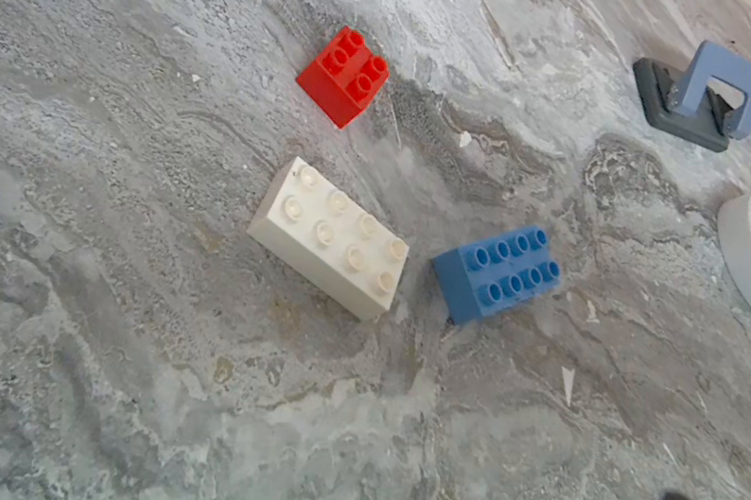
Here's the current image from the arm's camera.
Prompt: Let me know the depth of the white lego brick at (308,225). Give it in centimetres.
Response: That's 25.3 cm.

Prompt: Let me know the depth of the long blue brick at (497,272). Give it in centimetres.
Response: That's 30.3 cm.

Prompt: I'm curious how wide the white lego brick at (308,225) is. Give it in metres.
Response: Around 0.035 m, I'd say.

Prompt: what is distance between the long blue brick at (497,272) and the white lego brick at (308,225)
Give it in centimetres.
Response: About 10.4 cm apart.

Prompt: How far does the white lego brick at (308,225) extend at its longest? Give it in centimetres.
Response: I'd put the white lego brick at (308,225) at 6.5 cm.

